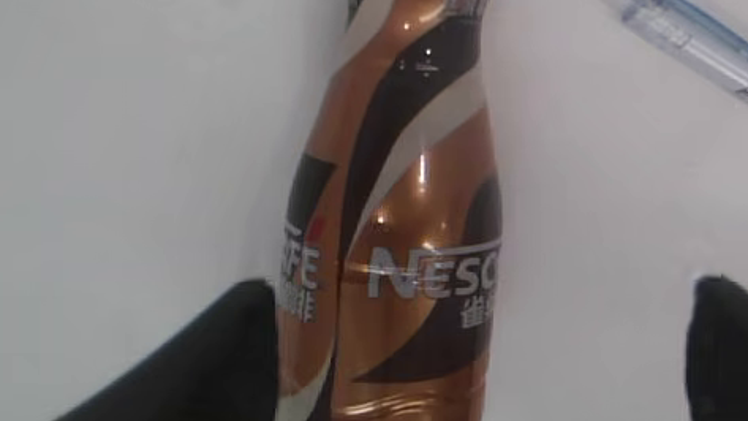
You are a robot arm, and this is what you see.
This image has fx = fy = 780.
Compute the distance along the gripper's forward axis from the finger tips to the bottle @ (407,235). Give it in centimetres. About 6.1 centimetres
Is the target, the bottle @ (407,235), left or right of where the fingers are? Left
